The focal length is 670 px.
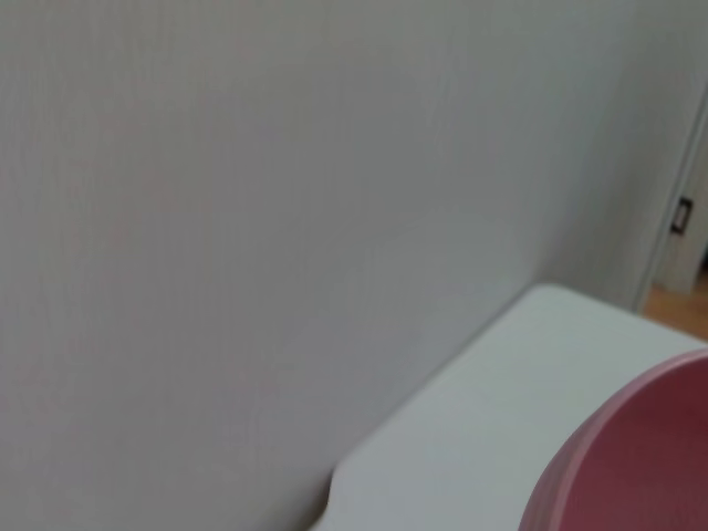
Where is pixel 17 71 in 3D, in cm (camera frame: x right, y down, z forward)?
(-10.9, -6.5, 22.5)

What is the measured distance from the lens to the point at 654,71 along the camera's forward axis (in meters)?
0.879

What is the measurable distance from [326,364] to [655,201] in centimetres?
93.5

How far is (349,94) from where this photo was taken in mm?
373

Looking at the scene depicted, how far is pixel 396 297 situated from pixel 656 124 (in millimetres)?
682

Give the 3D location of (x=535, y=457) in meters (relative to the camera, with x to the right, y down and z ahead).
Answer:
(0.153, 0.153, 0.547)

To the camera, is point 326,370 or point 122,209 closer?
point 122,209

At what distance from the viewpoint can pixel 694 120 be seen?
1.219 meters

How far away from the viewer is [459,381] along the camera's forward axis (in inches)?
24.67

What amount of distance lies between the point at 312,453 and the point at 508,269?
0.309 meters

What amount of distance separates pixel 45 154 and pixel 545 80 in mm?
470

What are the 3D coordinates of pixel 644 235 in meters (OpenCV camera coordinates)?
(0.535, -0.060, 1.223)

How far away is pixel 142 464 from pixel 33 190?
163 millimetres

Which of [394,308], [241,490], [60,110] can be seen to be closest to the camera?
[60,110]

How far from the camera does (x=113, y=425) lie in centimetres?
31.8

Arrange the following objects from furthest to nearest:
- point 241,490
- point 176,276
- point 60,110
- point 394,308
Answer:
point 394,308 > point 241,490 > point 176,276 > point 60,110

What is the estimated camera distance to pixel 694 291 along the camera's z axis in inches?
88.92

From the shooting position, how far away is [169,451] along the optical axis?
0.360 m

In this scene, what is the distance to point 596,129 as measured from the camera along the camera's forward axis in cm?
77.0

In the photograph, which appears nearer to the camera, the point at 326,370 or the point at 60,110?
the point at 60,110

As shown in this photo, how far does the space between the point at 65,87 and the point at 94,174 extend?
0.114ft

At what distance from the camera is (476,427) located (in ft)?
1.885
